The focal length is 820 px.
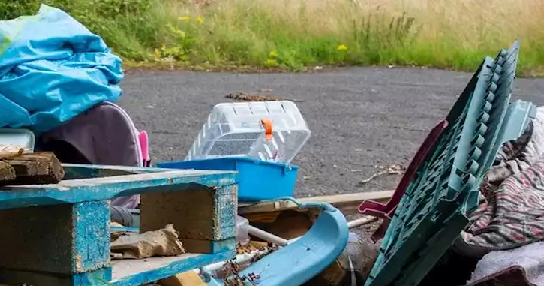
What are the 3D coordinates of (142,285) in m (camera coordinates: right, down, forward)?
(-0.36, 0.40, 2.34)

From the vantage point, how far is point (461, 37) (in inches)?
532

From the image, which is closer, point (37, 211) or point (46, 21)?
point (37, 211)

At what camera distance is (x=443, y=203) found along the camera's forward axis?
7.68 feet

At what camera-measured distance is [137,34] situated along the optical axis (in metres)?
13.9

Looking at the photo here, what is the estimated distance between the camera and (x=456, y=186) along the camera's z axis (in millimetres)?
2379

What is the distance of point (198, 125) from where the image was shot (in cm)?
718

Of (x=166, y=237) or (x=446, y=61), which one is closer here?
(x=166, y=237)

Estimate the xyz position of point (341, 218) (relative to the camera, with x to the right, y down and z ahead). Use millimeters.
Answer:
(256, 277, 3017)

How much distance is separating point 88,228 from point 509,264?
3.95ft

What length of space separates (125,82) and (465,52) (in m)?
5.52

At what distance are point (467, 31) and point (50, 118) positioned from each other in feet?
37.4

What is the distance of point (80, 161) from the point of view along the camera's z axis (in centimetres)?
321

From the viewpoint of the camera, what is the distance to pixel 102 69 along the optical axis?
338cm

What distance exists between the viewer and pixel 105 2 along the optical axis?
1421cm

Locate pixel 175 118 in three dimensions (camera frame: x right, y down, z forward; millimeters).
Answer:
(-889, -231, 7648)

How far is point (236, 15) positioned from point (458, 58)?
408cm

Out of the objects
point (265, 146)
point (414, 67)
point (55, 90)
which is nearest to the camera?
point (55, 90)

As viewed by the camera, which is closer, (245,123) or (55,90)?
(55,90)

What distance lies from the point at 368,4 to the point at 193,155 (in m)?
10.8

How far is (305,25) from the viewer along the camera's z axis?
14384mm

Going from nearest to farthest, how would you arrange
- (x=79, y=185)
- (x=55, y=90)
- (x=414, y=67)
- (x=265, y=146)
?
(x=79, y=185), (x=55, y=90), (x=265, y=146), (x=414, y=67)

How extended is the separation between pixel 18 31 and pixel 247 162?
108 cm
